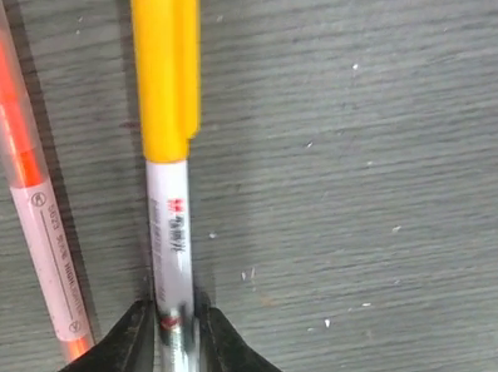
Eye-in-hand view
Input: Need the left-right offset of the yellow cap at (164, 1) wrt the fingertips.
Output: left by 0.1 centimetres
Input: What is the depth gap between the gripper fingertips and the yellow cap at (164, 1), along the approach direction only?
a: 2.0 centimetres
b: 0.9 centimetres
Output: a
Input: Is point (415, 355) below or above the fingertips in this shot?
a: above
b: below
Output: b
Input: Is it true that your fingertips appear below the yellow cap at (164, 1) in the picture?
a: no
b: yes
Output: b
